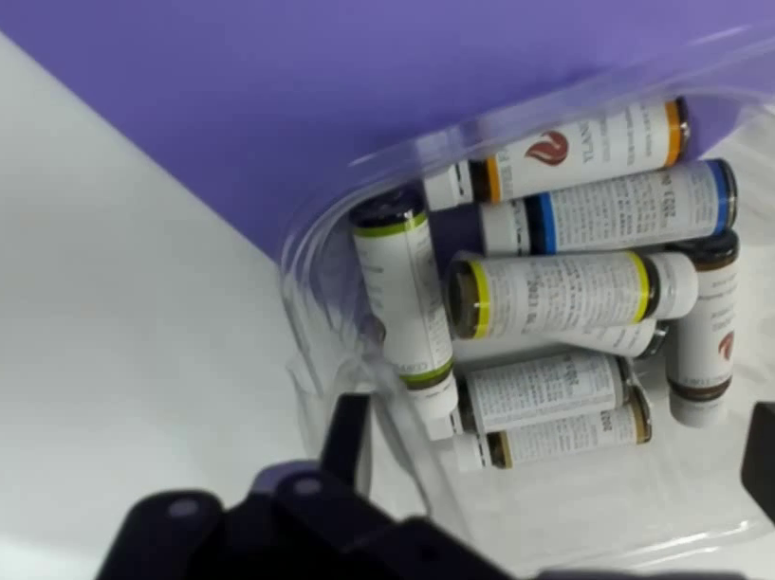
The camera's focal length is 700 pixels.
Across, is the white bottle @ (592,150) bigger than 4 centimetres?
(A) No (B) Yes
A
length the white bottle @ (592,150) please
(A) 8 centimetres (B) 32 centimetres (C) 16 centimetres (D) 62 centimetres
A
What distance separates the white bottle @ (592,150) from the camera?
(A) 39 centimetres (B) 21 centimetres
B
